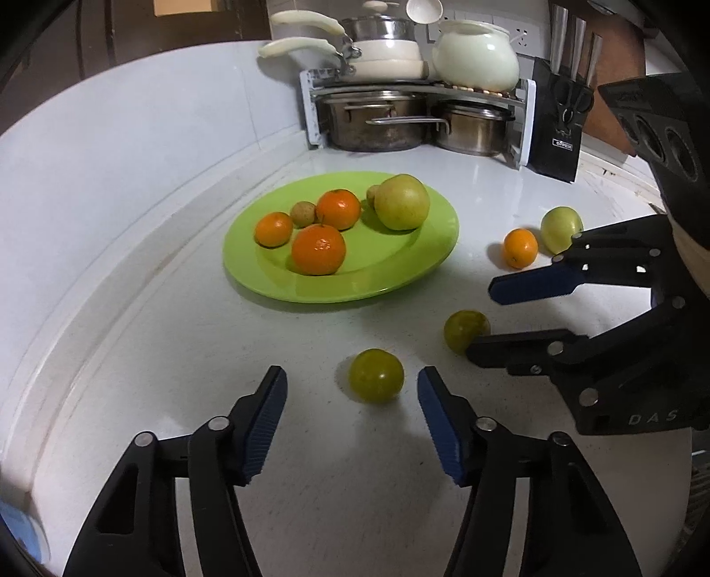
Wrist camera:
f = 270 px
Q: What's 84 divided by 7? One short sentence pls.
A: 84 divided by 7 is 12.
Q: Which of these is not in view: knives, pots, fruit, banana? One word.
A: banana
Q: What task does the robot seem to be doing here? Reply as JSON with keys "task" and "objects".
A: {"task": "picking up fruit from the counter, probably to put on the plate", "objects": ["fruit", "plate"]}
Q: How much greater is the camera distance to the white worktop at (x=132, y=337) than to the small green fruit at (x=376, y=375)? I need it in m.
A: That's about 0.061 meters.
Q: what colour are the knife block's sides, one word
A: Black
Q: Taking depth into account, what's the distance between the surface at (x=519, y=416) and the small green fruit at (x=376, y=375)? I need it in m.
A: 0.089 meters or so.
